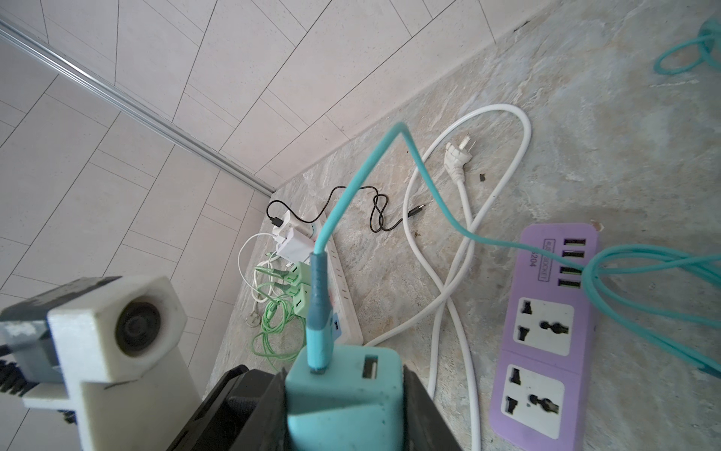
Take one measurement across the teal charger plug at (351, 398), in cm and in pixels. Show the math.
Real size ~ 3.7 cm
Opposite edges: (285, 398), (403, 398)
Size in the image = 403 - 285 = 118 px
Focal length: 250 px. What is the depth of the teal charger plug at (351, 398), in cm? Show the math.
Distance from the camera = focal length * real size / size in the image = 250 * 3.7 / 118 = 7.8 cm
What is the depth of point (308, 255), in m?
0.468
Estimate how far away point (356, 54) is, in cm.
46.7
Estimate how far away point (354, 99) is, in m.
0.546
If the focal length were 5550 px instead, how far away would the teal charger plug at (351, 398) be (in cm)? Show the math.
Distance from the camera = focal length * real size / size in the image = 5550 * 3.7 / 118 = 174.0 cm
